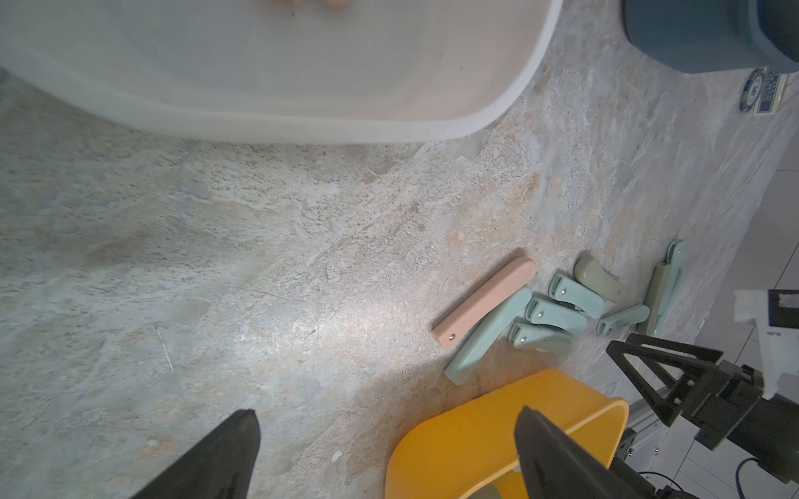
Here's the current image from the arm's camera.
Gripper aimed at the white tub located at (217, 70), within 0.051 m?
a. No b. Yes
a
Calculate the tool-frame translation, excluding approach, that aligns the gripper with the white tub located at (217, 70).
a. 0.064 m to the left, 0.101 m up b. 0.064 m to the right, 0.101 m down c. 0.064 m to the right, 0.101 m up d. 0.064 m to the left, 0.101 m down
a
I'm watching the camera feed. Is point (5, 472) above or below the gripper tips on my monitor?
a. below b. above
a
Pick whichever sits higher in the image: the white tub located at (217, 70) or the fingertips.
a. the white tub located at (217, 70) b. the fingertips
a
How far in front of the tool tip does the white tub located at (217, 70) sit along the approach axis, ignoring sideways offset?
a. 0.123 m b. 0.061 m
b
